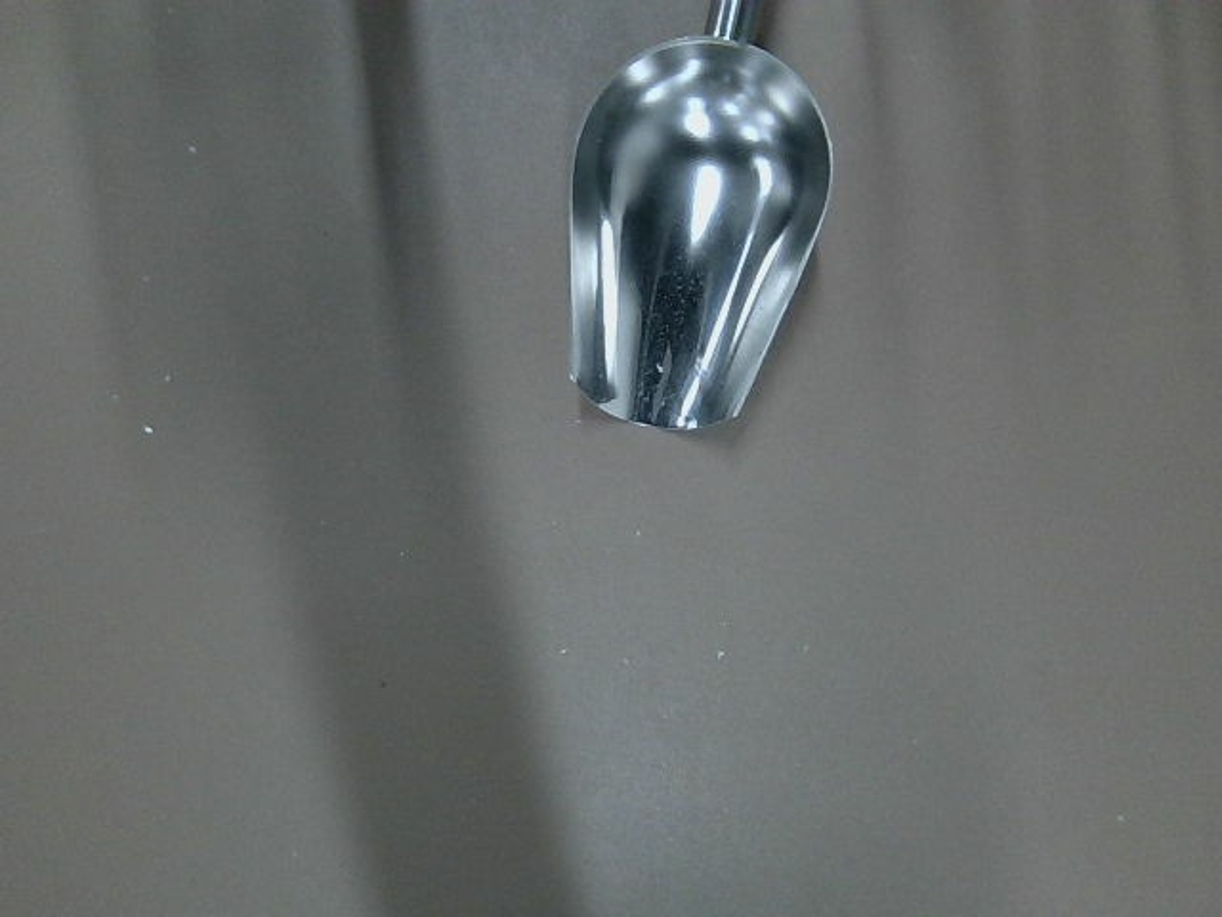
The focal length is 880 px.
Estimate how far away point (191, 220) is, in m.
0.365
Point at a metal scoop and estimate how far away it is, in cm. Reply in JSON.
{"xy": [701, 170], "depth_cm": 33.4}
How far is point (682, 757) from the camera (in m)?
0.380
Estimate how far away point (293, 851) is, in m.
0.384
